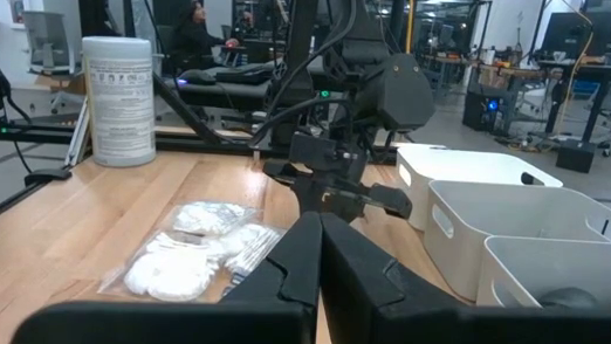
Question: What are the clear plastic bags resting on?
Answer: The clear plastic bags are on the wooden table.

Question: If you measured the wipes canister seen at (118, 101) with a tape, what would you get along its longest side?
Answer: about 211 millimetres

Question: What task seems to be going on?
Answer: A robot seems to be set up to sort or pack items at a table, though nothing is clearly being held yet.

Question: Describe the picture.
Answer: A gripper's view of a wooden table in a workshop shows a black robot arm, clear plastic bags with white contents, a white canister and several white bins.

